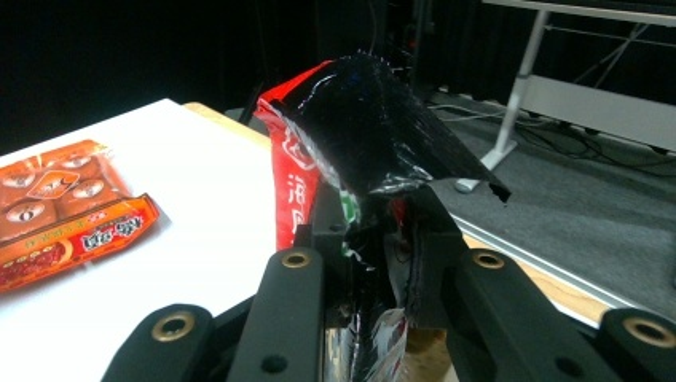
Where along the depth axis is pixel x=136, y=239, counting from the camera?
0.41 metres or so.
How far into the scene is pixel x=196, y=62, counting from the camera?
1.44 metres or so.
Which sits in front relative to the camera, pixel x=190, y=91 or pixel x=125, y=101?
Pretty sure it's pixel x=125, y=101.
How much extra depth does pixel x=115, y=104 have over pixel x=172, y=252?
0.86 metres behind.
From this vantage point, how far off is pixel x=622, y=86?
The camera is 1.39 metres from pixel x=622, y=86.
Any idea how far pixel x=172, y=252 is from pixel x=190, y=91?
Straight line: 1.26 metres.
